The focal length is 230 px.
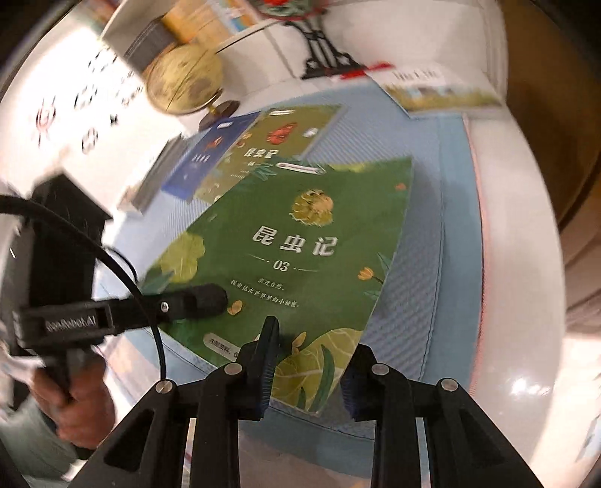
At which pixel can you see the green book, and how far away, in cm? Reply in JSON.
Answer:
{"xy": [300, 255], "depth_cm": 16.1}

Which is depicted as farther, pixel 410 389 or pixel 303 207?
pixel 303 207

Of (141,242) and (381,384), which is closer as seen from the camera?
(381,384)

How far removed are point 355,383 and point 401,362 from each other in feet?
0.328

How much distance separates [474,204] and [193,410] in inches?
10.02

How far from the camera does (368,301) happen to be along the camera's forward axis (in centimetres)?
12.5

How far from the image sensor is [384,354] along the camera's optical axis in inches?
6.31

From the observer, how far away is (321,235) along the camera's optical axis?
16.8cm

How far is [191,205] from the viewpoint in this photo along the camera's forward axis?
0.359 metres

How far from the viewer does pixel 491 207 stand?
0.164 meters

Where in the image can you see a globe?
(184, 78)

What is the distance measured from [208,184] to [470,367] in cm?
42.9

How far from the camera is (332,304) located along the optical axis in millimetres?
130

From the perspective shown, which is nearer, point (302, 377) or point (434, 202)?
point (302, 377)

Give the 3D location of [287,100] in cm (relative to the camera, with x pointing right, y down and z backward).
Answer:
(-3.4, -34.7, -39.8)

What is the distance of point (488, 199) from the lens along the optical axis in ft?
0.548

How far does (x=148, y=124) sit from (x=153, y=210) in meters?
0.663

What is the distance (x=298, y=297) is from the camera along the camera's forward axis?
5.45 inches

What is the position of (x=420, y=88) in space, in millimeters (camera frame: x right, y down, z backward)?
(194, -294, -262)
